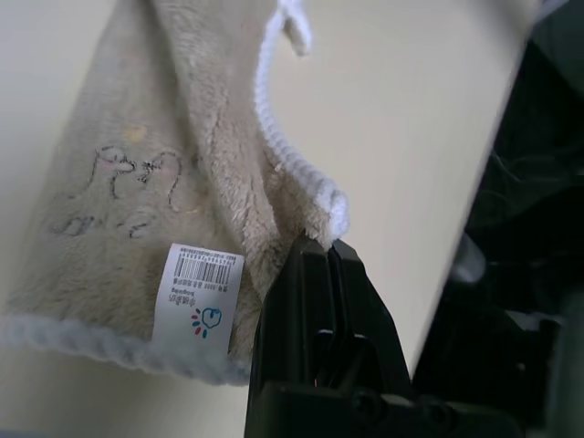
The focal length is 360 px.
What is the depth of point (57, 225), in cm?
16.6
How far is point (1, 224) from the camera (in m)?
0.175
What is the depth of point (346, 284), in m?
0.110
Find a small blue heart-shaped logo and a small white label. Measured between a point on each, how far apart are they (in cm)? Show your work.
Small blue heart-shaped logo: pixel (206, 320), depth ≈ 13.9 cm
Small white label: pixel (198, 287), depth ≈ 13.9 cm
Difference across the image ≈ 1.3 cm
Depth difference = 13.9 - 13.9 = 0.0 cm
Total distance = √(difference across the image² + depth difference²) = √(1.3² + 0.0²) = 1.3 cm
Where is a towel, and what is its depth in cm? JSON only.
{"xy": [156, 155], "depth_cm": 18.1}
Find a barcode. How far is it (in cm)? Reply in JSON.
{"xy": [206, 272], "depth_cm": 14.0}
